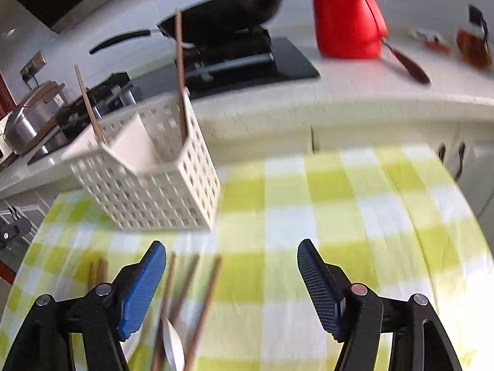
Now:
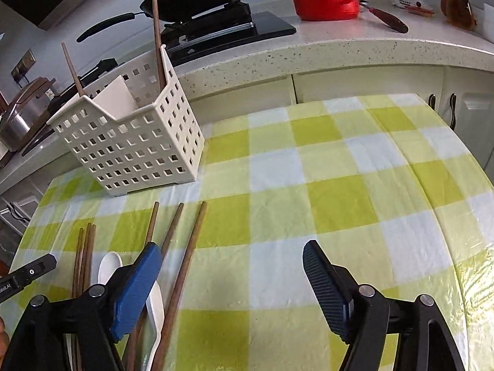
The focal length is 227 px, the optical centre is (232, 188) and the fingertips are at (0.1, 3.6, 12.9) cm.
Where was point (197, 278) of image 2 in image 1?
[214, 330]
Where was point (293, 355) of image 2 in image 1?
out of view
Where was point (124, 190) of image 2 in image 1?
[137, 229]
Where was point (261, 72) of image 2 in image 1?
[282, 124]
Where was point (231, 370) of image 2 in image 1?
out of view
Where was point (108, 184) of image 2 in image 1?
[121, 222]
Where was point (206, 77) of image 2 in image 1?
[227, 123]
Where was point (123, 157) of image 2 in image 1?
[140, 203]
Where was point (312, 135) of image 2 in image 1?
[326, 192]
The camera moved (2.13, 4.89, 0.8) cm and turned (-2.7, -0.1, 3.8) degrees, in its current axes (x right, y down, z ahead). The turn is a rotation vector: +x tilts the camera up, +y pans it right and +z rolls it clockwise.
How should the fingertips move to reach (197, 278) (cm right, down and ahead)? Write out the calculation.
Match in image 1: (214, 330)
Lens distortion: too large to triangulate
Depth: about 18.1 cm
Right of the camera: about -2.9 cm
Down from the camera: about 7.7 cm
Offset = (right, down, depth) - fingertips = (-2.9, 7.7, 18.1) - (0.1, 3.6, 12.9) = (-3.0, 4.1, 5.2) cm
Between the fingers? no
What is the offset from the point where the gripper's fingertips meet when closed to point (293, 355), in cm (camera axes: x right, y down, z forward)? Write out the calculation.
Match in image 1: out of view, so can't triangulate
Depth: about 11.9 cm
Right of the camera: about 4.1 cm
Down from the camera: about 11.3 cm
Offset = (right, down, depth) - fingertips = (4.1, 11.3, 11.9) - (0.1, 3.6, 12.9) = (4.0, 7.7, -1.0) cm
Between the fingers? no
